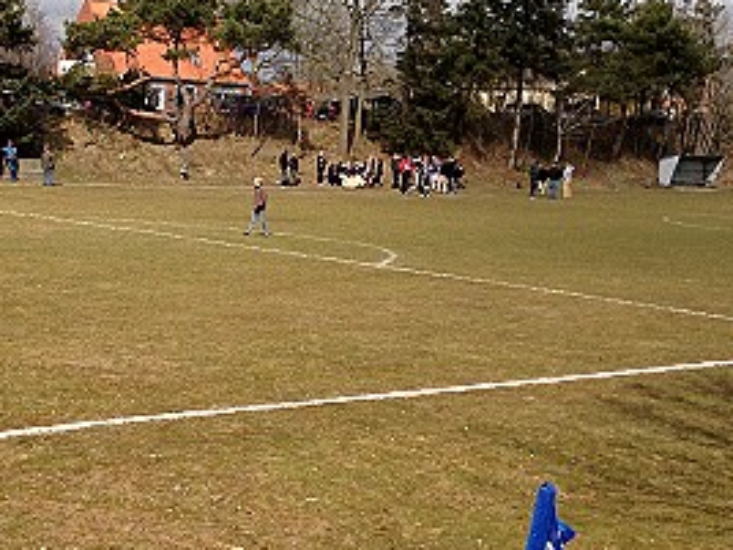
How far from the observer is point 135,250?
27.9 m

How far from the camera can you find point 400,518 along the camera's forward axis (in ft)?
30.1

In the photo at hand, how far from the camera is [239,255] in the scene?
27596 millimetres

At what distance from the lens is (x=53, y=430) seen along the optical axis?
11163 mm

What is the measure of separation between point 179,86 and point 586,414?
6253cm

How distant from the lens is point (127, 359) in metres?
14.6

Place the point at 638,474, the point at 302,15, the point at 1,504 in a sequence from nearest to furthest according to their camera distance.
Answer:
1. the point at 1,504
2. the point at 638,474
3. the point at 302,15

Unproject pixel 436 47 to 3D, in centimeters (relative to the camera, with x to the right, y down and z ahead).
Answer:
(427, -1399, 8008)

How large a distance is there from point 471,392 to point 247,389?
2348mm

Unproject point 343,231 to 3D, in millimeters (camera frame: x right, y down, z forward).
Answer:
(-653, -1211, 35844)

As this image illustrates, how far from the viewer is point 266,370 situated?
14.3 metres

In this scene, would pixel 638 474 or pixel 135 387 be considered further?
pixel 135 387

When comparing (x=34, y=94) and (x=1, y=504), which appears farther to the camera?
(x=34, y=94)

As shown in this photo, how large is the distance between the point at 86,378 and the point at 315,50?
218 feet

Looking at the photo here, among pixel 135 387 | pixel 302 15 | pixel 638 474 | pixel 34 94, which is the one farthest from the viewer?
pixel 302 15

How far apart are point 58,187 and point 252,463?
4549cm

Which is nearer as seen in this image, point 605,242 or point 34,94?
point 605,242

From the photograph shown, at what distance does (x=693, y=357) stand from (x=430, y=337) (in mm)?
3352

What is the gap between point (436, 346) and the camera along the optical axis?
16539 mm

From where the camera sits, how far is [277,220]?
39.3 meters

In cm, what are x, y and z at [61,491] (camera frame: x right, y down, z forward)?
(-223, 158, 940)

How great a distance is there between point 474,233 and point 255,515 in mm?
28273

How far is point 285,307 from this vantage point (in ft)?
64.4
